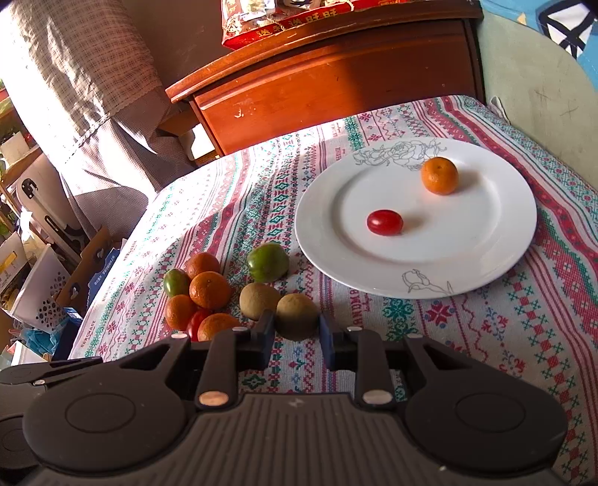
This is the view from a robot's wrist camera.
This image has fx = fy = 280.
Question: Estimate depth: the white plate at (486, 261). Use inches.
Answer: 5.6 in

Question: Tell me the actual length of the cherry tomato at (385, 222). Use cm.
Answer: 2.7 cm

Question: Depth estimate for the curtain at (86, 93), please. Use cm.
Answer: 40.1 cm

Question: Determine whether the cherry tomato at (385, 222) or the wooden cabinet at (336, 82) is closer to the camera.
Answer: The cherry tomato

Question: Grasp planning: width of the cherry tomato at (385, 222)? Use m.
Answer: 0.019 m

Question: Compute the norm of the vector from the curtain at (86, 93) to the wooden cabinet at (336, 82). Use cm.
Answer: 52.4 cm

